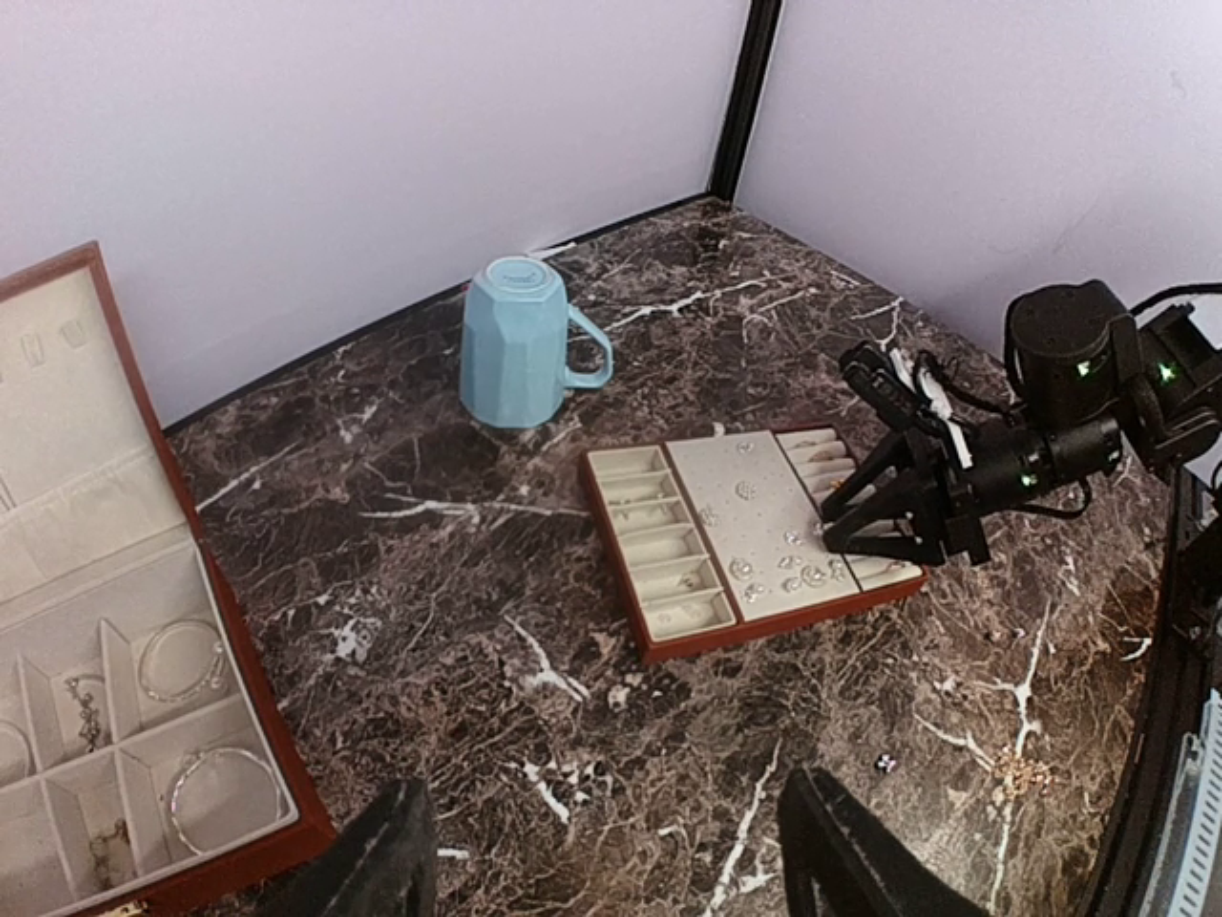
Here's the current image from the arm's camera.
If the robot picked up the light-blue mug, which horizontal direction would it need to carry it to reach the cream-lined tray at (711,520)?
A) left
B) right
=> B
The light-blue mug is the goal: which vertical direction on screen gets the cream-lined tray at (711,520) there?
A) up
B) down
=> A
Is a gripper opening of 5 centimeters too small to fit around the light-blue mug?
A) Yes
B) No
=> A
